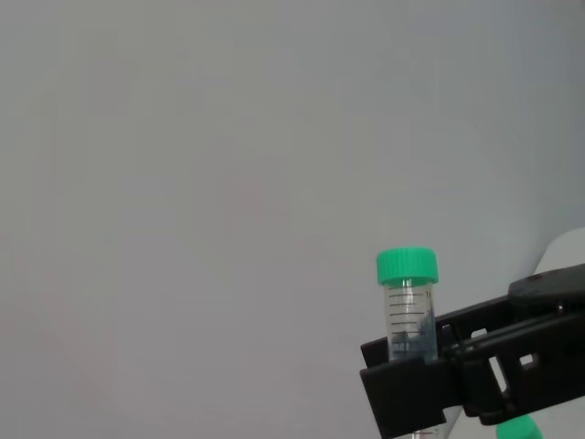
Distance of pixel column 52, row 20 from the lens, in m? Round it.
About 0.34 m
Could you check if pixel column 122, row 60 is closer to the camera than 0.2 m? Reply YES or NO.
NO
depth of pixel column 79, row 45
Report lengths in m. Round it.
About 0.35 m
